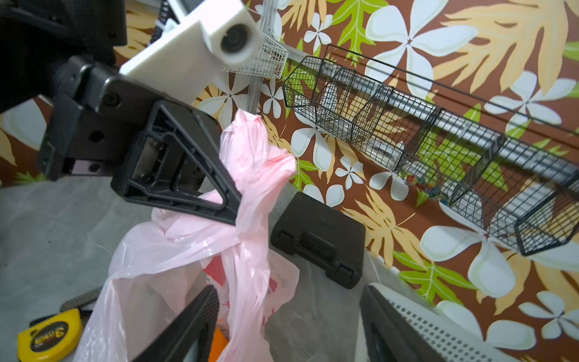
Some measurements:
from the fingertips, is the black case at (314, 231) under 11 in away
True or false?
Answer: false
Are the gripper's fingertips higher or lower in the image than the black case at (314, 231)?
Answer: lower
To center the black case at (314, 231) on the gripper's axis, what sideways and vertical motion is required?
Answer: right 2.5 in and down 10.0 in
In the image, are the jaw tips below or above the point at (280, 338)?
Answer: above
